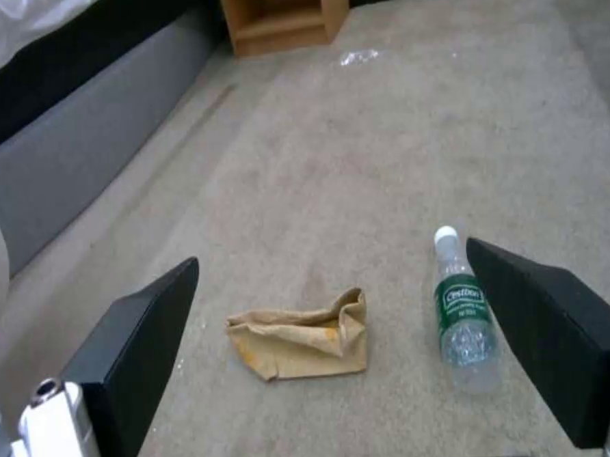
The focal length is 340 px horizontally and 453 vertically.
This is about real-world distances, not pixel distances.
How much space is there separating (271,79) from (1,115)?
68.9 cm

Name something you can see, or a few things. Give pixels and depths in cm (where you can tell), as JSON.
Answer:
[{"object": "small clear plastic bottle", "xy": [463, 322]}, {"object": "crumpled tan paper scrap", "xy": [305, 335], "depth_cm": 41.0}]

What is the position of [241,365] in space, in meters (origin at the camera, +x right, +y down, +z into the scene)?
(-0.086, 0.140, 0.460)

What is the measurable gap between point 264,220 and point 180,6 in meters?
0.844

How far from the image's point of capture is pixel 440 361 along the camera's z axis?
402mm

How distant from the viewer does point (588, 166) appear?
53.5cm

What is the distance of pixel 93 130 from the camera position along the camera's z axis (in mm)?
856

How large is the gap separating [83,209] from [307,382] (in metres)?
0.723

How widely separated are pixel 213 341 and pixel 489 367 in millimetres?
357

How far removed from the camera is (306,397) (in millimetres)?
411

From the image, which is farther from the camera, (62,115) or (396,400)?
(62,115)

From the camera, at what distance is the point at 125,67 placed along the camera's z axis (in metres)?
0.946

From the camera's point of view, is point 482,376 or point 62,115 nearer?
point 482,376

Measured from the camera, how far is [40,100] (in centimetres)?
76.3

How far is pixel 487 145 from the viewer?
62.9 cm

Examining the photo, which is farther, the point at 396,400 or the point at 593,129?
the point at 593,129

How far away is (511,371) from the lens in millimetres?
373

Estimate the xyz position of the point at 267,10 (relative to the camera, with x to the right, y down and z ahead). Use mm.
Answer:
(-161, -700, 1423)
